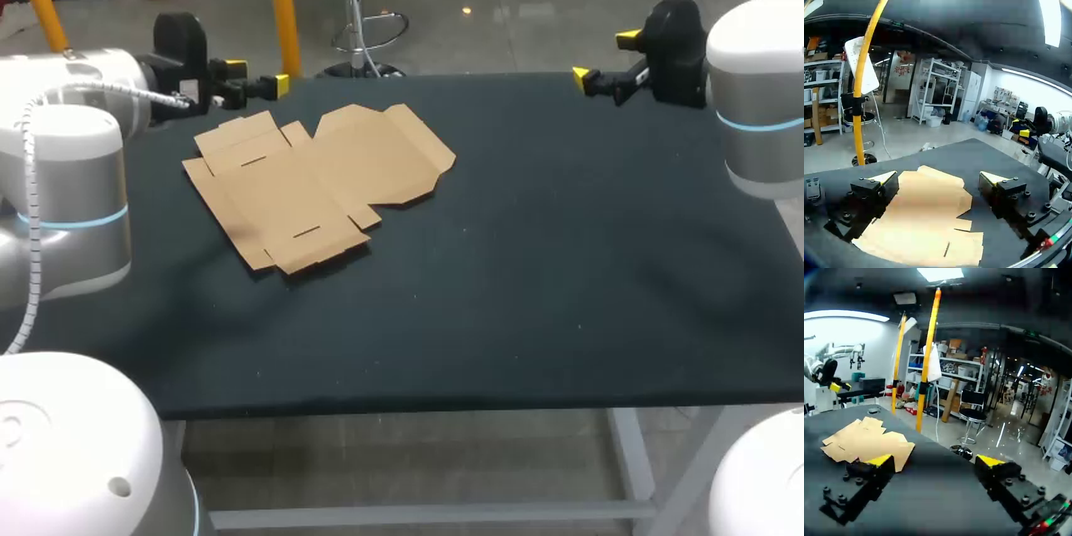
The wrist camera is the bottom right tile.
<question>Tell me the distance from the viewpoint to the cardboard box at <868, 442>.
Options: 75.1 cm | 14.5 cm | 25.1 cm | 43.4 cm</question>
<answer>43.4 cm</answer>
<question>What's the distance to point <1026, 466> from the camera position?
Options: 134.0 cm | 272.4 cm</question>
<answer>134.0 cm</answer>
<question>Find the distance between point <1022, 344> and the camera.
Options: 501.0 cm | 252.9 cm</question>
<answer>252.9 cm</answer>
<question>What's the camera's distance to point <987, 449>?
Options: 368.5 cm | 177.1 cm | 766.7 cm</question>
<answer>177.1 cm</answer>
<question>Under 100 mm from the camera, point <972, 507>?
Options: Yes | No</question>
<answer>No</answer>
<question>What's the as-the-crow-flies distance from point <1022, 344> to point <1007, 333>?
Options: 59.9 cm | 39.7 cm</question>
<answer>59.9 cm</answer>
